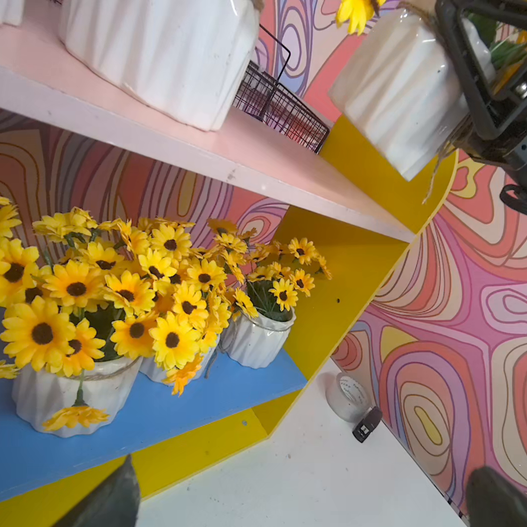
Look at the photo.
gripper lateral delta to the white ribbed sunflower pot @ (44, 392)	0.197 m left
the white ribbed sunflower pot @ (44, 392) distance along gripper axis	0.135 m
